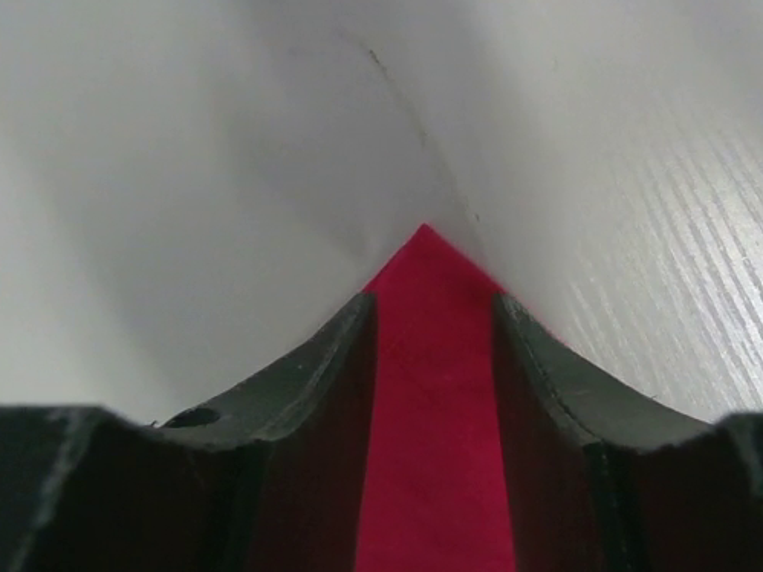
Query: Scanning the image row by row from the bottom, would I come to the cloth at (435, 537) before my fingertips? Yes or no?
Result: yes
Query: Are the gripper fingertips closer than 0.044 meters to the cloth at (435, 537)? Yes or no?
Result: no
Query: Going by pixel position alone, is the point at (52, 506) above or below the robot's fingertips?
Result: below
